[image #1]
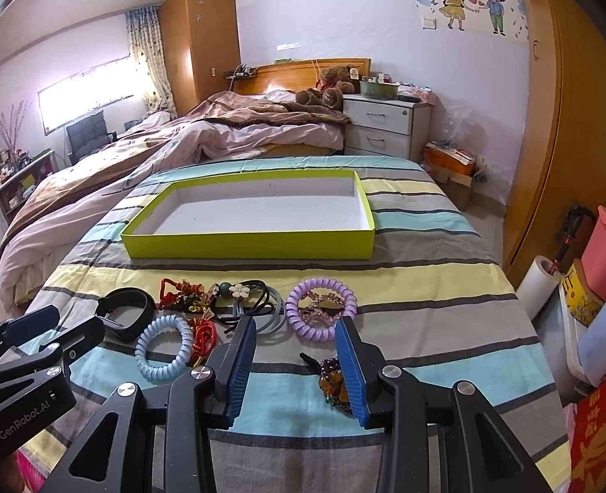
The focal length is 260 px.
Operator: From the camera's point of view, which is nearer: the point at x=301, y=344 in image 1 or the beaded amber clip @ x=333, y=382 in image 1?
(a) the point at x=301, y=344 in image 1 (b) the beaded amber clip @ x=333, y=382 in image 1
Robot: b
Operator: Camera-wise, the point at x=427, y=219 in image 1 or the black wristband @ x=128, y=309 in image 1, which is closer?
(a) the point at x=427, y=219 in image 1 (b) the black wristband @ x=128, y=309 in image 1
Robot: b
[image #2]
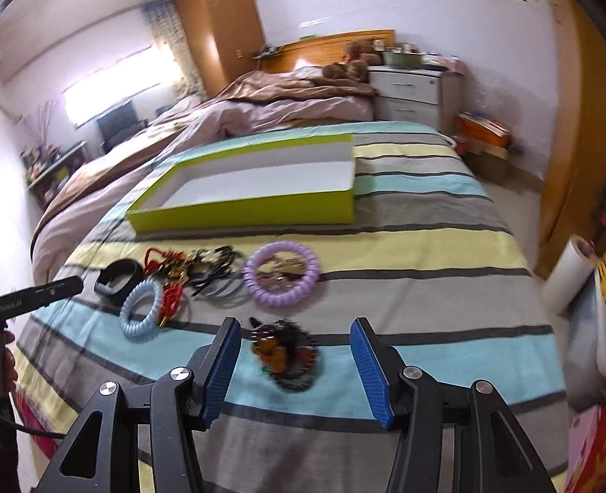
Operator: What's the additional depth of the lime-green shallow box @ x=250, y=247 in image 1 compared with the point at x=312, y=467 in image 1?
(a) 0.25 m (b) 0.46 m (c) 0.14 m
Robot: c
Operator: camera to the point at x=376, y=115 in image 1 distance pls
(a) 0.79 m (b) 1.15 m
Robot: b
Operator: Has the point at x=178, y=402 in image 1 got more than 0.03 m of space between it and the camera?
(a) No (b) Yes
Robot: b
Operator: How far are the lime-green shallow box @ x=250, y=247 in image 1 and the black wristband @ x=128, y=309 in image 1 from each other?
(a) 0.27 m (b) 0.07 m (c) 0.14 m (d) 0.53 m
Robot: c
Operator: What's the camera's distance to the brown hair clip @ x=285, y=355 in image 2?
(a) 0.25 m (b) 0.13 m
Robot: b
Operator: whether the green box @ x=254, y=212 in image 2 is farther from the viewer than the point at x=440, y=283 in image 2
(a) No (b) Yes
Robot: b
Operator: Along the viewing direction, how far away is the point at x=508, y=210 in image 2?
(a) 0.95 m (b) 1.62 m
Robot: a
